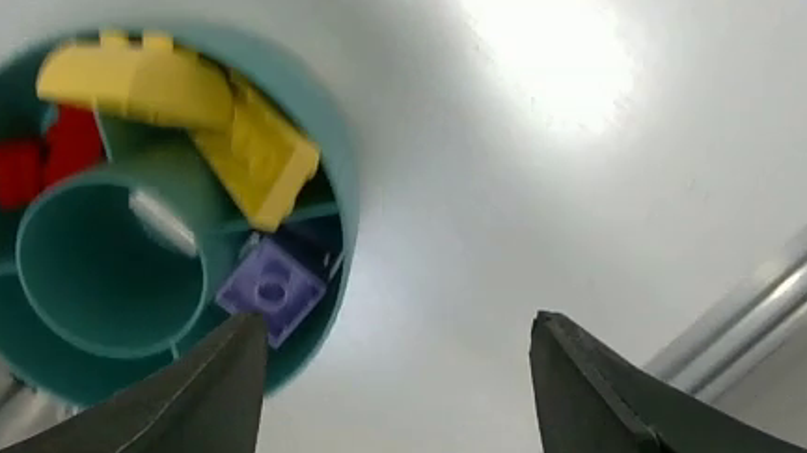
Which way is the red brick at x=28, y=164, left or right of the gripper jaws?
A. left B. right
A
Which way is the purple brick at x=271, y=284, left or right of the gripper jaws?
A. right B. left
B
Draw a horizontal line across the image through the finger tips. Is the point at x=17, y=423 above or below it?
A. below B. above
A
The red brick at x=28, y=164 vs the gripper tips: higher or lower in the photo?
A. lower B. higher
B
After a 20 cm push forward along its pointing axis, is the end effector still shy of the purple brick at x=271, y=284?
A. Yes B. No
B
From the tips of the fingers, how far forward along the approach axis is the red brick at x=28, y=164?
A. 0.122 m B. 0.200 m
A
